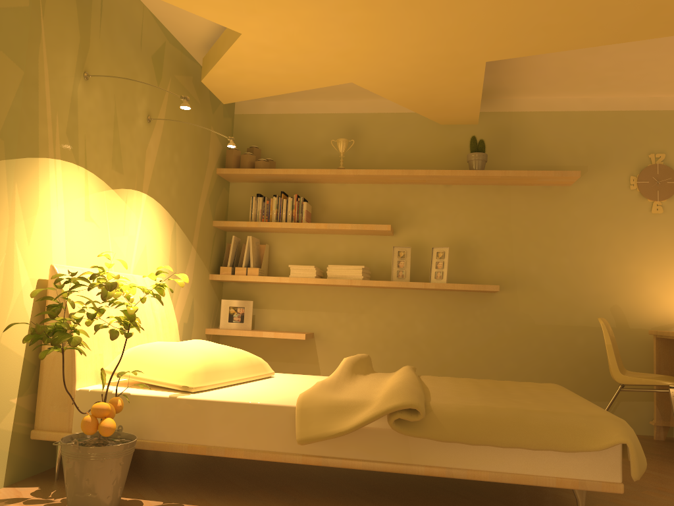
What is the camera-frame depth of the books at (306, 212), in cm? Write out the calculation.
Opposite edges: (307, 201), (306, 222)
Actual span parallel to the image plane ≈ 15.7 cm
Span in the image = √((307 - 306)² + (222 - 201)²) = 21 px
Focal length ≈ 580 px
Depth = focal length · actual span / span in the image = 580 · 15.7 / 21 = 433.6 cm
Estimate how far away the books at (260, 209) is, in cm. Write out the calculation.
Opposite edges: (260, 194), (259, 221)
Actual span parallel to the image plane ≈ 21.2 cm
Span in the image = √((260 - 259)² + (221 - 194)²) = 27 px
Depth = focal length · actual span / span in the image = 580 · 21.2 / 27 = 455.4 cm
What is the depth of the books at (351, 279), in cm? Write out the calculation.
Opposite edges: (327, 278), (370, 279)
Actual span parallel to the image plane ≈ 31.4 cm
Span in the image = √((370 - 327)² + (279 - 278)²) = 43 px
Depth = focal length · actual span / span in the image = 580 · 31.4 / 43 = 423.5 cm
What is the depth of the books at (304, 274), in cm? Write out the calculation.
Opposite edges: (290, 274), (322, 275)
Actual span parallel to the image plane ≈ 24.5 cm
Span in the image = √((322 - 290)² + (275 - 274)²) = 32 px
Depth = focal length · actual span / span in the image = 580 · 24.5 / 32 = 444.1 cm
